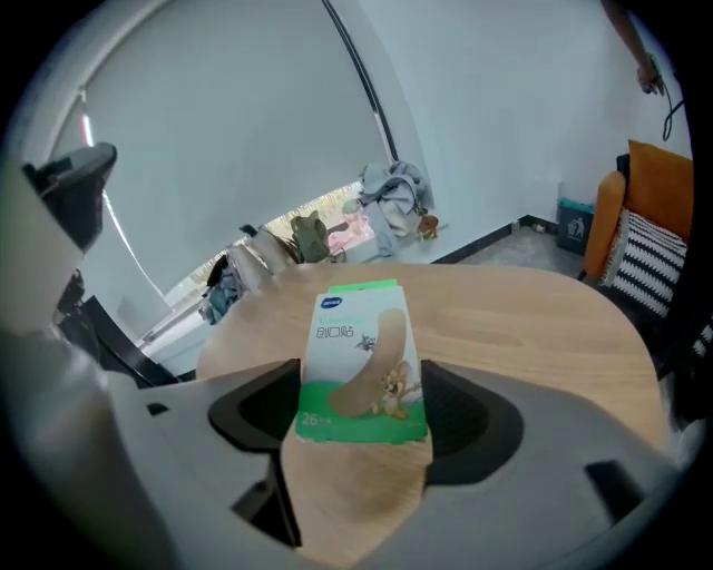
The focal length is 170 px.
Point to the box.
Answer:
(363, 363)

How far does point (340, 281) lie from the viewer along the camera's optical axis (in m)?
0.426

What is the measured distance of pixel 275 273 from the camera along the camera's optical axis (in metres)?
0.717

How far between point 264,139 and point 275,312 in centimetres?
82.8

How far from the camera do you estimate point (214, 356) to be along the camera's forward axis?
0.358 metres

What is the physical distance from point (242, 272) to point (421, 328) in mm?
789

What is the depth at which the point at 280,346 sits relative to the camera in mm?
310

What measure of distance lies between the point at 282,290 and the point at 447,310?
1.565ft

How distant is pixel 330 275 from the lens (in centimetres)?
47.1

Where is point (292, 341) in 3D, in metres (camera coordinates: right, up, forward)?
(-0.129, -0.121, 0.310)

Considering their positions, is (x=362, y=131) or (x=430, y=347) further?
(x=362, y=131)

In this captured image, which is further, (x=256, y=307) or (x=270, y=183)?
(x=270, y=183)

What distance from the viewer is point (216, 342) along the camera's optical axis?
41.2 centimetres

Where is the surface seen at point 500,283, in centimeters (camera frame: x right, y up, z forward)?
(23.7, -0.4, 22.8)

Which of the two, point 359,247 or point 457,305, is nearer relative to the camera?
point 457,305

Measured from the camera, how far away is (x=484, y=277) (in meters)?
0.252

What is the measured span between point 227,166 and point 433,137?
0.999m

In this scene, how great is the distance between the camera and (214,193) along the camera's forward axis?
655mm

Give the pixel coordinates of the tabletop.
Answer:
(523, 313)
